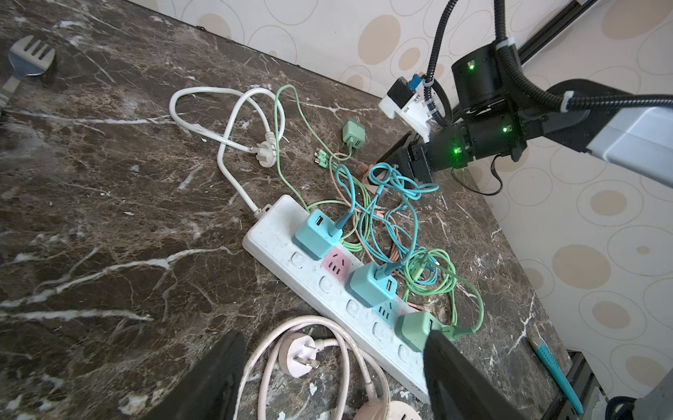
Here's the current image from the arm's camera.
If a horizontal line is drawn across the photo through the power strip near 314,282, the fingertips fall below it.
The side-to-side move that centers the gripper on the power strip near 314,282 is 19 mm left.
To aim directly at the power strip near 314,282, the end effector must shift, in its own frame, down.
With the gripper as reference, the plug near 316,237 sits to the left.
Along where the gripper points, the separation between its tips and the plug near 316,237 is 146 mm.
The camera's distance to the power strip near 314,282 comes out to 264 mm.
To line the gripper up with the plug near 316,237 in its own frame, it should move 15 mm left and 46 mm down.
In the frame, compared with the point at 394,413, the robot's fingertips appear higher.
